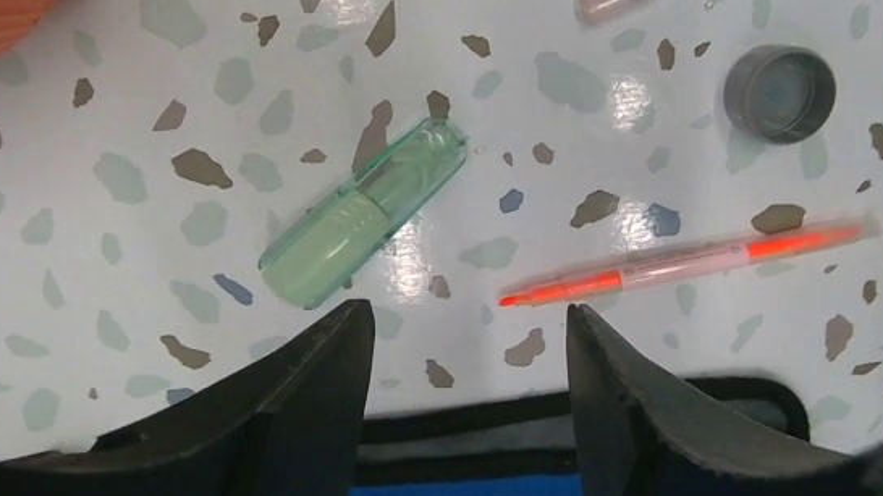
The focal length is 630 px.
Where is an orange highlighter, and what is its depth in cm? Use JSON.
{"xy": [675, 264], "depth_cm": 23.2}
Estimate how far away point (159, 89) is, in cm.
20.8
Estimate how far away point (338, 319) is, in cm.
12.6
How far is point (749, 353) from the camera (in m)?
0.257
